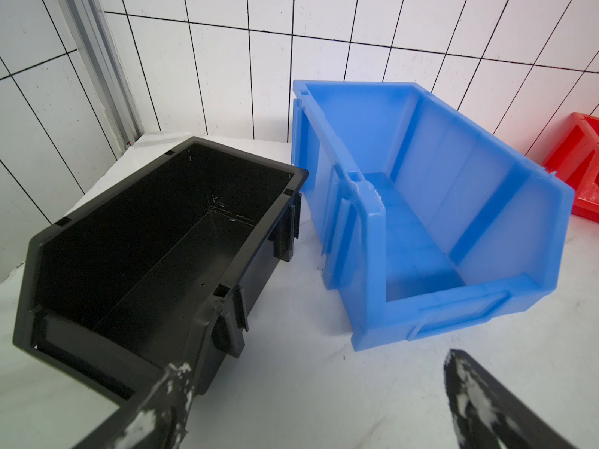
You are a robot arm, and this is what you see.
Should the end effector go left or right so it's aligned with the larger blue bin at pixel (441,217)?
Should be right.
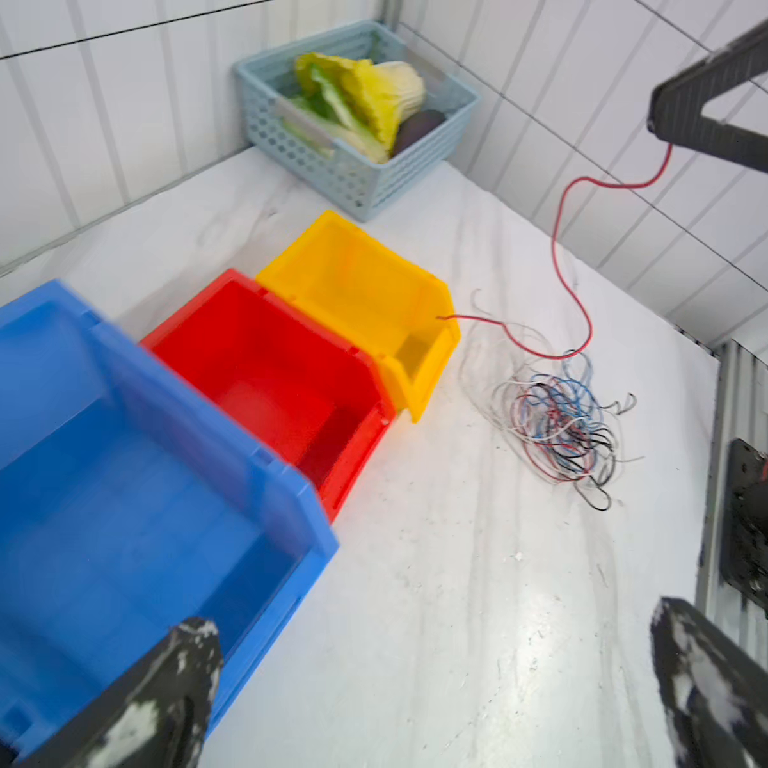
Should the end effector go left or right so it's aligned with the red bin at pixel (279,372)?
Should be left.
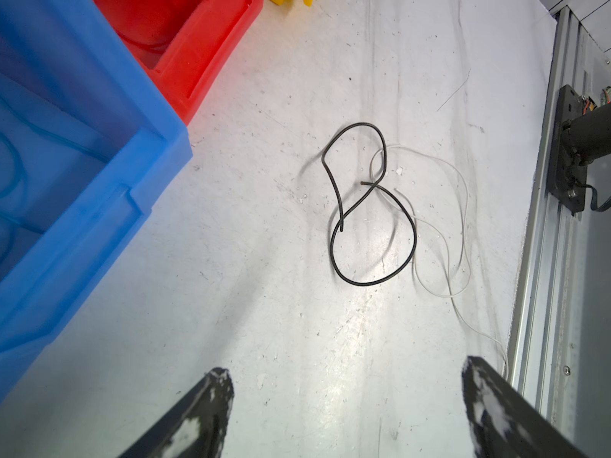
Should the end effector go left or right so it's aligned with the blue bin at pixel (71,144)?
Should be left.
